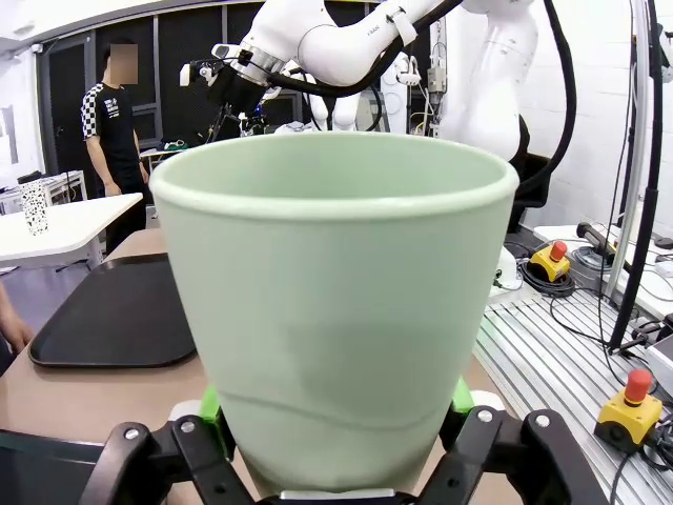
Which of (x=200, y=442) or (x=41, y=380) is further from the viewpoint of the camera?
(x=41, y=380)

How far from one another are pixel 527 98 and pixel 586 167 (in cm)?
103.5

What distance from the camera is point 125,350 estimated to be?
41.2cm

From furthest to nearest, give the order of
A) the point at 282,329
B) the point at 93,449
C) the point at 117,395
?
the point at 117,395, the point at 93,449, the point at 282,329

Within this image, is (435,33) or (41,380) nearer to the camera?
(41,380)

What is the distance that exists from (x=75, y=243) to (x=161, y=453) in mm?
944

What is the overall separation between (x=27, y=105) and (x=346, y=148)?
550.5 cm

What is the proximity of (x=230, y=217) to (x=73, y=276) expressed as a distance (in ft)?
11.46

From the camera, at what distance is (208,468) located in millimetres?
79

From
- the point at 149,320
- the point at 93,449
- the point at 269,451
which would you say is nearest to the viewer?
the point at 269,451

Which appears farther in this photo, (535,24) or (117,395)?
(535,24)

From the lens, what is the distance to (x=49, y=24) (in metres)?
3.16

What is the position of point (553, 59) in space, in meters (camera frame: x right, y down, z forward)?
(1.889, -1.728, 2.603)

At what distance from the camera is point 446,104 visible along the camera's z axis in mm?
4385

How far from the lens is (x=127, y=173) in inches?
79.62

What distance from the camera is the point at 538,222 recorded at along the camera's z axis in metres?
3.25

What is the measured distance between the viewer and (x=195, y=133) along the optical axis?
428.3 centimetres

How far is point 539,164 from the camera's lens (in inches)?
95.12

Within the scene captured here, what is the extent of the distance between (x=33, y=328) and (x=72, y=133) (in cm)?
303.7

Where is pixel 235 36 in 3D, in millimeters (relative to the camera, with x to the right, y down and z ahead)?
(-1212, -2679, 3944)

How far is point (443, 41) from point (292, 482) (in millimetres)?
5115

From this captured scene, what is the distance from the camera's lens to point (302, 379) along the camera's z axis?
70 millimetres

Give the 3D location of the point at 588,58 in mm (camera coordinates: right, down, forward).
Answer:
(1953, -1549, 2187)
